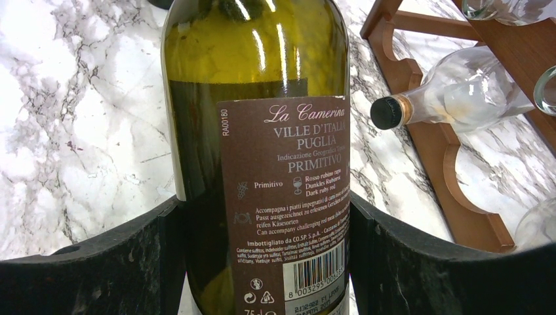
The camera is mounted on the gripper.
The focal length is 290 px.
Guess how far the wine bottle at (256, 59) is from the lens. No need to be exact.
around 3 in
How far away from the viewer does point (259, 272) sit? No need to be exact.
around 3 in
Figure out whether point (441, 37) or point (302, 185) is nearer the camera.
point (302, 185)
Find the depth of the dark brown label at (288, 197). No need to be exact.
around 3 in
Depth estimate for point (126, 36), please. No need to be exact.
around 12 in
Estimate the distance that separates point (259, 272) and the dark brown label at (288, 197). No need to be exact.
around 1 in
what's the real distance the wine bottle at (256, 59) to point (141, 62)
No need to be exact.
around 10 in
